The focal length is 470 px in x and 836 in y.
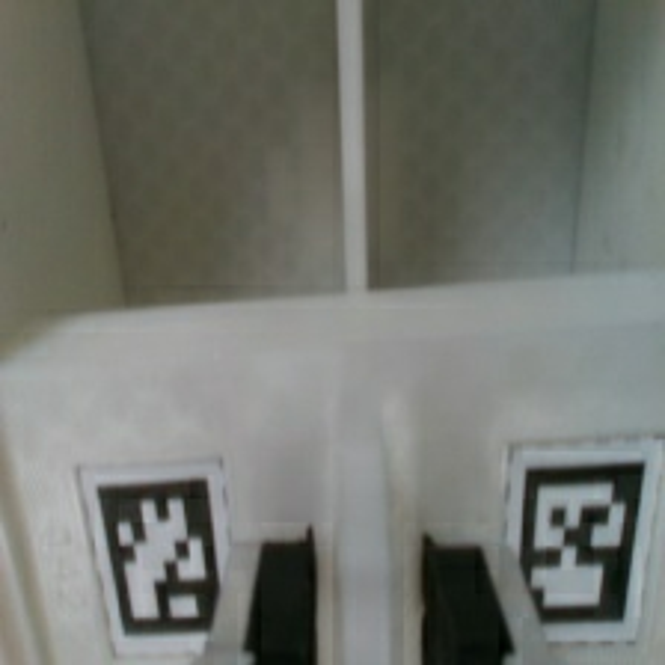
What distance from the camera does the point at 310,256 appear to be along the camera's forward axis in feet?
0.43

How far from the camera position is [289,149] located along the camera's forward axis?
0.402 ft

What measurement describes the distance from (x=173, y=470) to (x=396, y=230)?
0.07 m

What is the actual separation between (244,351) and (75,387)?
0.03 m

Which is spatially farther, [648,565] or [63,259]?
[63,259]

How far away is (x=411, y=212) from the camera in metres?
0.13

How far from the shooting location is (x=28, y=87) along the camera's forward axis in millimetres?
95

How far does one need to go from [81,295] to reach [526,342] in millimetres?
100

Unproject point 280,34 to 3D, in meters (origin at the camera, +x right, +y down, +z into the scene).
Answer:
(-0.014, -0.041, 0.115)

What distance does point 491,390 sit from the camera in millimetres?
76

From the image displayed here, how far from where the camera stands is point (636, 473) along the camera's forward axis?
79 millimetres

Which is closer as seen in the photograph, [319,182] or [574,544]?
[574,544]

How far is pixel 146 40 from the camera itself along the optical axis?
0.12 m

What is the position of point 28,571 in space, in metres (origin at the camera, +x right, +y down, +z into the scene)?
(-0.051, 0.023, 0.078)

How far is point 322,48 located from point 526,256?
6.4 cm

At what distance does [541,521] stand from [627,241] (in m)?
0.05

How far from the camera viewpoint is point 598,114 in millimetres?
117

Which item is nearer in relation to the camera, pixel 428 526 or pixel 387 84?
pixel 428 526

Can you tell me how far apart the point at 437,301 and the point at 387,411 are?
1.3 centimetres

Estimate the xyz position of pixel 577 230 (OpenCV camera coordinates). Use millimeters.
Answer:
(65, -15, 128)

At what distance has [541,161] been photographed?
12.3 cm
